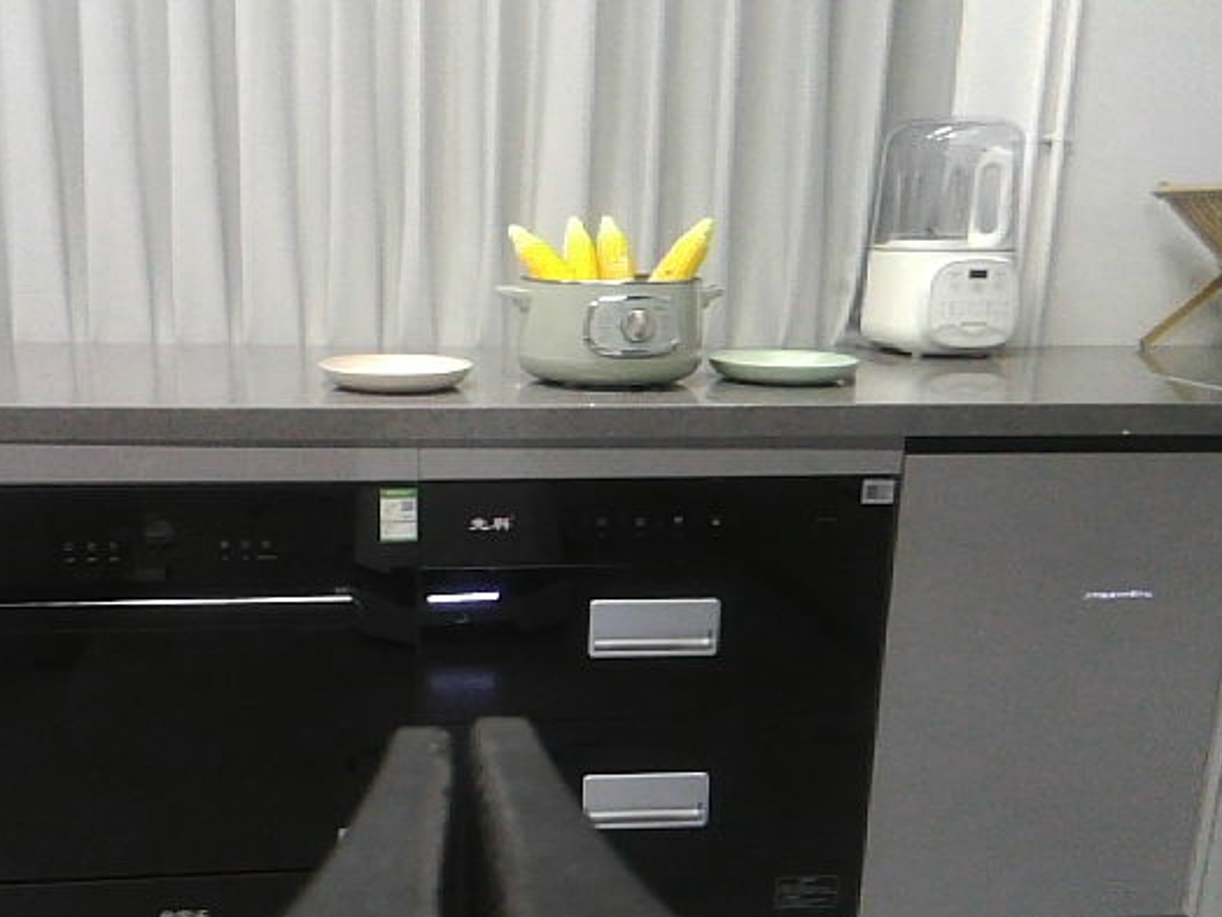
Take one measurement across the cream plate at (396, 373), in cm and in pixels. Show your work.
Actual size ~ 16.8 cm
Edges: (325, 371), (462, 376)
Size in pixels = sqrt((462 - 325)**2 + (376 - 371)**2) = 137 px
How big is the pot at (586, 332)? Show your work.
Actual size ~ 22.6 cm
Edges: (522, 334), (701, 331)
Size in pixels = sqrt((701 - 522)**2 + (334 - 331)**2) = 179 px
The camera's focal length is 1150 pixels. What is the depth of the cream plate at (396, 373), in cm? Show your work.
Distance from the camera = focal length * actual size / size in pixels = 1150 * 16.8 / 137 = 141.0 cm
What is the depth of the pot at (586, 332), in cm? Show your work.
Distance from the camera = focal length * actual size / size in pixels = 1150 * 22.6 / 179 = 145.2 cm
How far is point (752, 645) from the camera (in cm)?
144.6
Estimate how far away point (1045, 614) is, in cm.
146.6
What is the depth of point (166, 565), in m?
1.342
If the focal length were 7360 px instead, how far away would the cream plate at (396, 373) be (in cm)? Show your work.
Distance from the camera = focal length * actual size / size in pixels = 7360 * 16.8 / 137 = 902.5 cm
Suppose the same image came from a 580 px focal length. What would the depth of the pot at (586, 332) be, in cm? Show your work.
Distance from the camera = focal length * actual size / size in pixels = 580 * 22.6 / 179 = 73.2 cm
